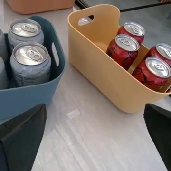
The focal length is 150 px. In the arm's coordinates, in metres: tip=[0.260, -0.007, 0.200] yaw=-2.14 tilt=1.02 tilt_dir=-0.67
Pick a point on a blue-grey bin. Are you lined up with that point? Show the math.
Blue-grey bin: at (32, 97)
Where the gripper would land if it went straight down: (70, 165)
Offset right in the image ≈ -0.071 m
Offset up in the image ≈ 0.076 m
Image right, in the arm's axes = (cos(yaw), sin(yaw)) = (cos(-2.14), sin(-2.14)) = (-0.539, -0.842)
Image up, in the arm's axes = (-sin(yaw), cos(yaw)) = (0.842, -0.539)
Move = offset right × image right + offset up × image up = -0.071 × (-0.539, -0.842) + 0.076 × (0.842, -0.539) = (0.102, 0.019) m
New position = tip + move = (0.260, -0.007) + (0.102, 0.019) = (0.362, 0.012) m
Length of the move = √(0.102² + 0.019²) = 0.104 m
Lined up (within 0.02 m)? 0.104 ≥ 0.02, so no
